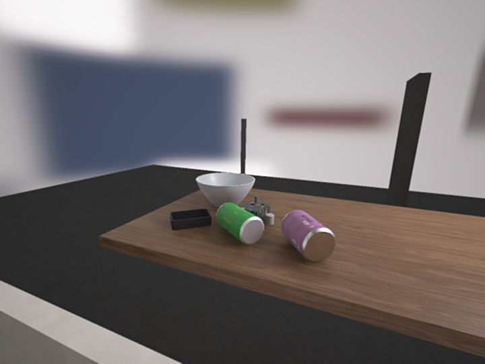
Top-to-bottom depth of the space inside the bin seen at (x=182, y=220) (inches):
1
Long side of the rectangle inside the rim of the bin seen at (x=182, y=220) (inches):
4
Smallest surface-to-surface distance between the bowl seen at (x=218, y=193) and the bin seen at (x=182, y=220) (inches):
2
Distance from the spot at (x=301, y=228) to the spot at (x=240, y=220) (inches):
5
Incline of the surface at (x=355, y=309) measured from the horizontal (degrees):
89
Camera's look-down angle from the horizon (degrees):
14
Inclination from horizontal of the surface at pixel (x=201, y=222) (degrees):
90
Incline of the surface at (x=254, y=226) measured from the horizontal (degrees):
90
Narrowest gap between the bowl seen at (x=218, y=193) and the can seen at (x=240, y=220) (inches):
3
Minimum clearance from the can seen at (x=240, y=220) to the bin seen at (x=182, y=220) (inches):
1
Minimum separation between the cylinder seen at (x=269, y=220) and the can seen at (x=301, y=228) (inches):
3
